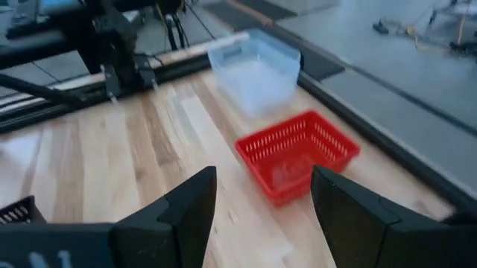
[request] Sorting the image centre and the black basket @ x=20, y=212 by x ascending, which comes first, the object or the centre?
[reply] The object
[request] In a left-right mirrored copy of this photo, which side shows the black basket @ x=20, y=212, left or right?
[reply] Right
